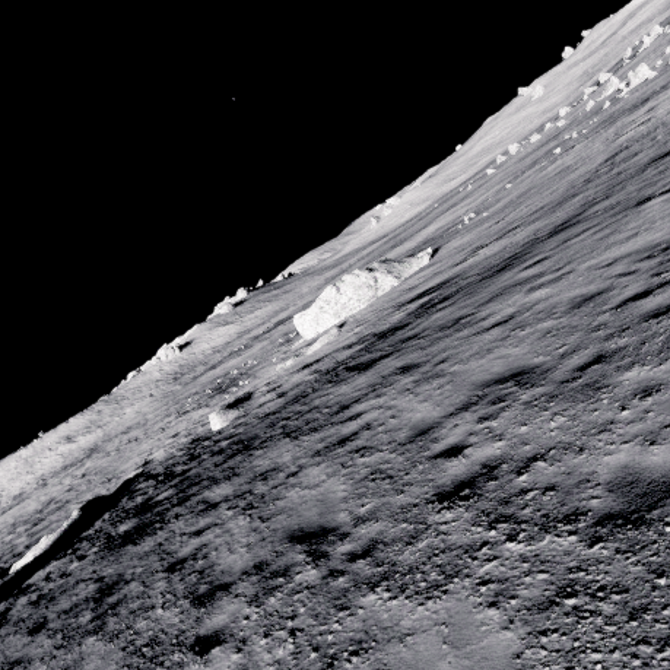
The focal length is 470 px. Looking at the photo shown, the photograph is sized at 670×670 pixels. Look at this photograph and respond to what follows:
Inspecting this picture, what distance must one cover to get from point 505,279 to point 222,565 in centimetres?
1101

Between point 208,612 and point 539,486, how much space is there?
15.6ft

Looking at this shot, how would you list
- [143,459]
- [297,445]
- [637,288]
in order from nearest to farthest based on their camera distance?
[637,288], [297,445], [143,459]

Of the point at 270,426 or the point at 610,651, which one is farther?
the point at 270,426

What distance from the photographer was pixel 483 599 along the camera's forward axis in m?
3.98

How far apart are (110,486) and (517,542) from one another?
85.8 ft

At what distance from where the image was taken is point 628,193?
1455cm

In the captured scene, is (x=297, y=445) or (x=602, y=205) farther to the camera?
(x=602, y=205)

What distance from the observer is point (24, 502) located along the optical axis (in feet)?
158

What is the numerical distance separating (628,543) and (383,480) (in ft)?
12.4

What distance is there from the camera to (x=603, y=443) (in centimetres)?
502

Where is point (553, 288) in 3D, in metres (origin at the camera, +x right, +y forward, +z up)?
(4.89, 10.78, 1.01)

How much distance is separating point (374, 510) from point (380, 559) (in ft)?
3.75

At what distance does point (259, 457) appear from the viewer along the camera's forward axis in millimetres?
12090

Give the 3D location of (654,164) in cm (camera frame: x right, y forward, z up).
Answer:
(1006, 1555, 533)

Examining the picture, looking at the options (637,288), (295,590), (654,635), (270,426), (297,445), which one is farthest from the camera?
(270,426)

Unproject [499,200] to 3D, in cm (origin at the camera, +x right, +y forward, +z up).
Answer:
(1176, 3469, 951)

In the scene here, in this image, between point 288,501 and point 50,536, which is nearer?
point 288,501

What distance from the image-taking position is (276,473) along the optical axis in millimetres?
10157

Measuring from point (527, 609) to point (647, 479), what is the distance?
5.39 ft

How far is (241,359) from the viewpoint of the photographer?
46.0 meters

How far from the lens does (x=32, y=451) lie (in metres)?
74.3

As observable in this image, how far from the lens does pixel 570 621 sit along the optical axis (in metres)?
3.39
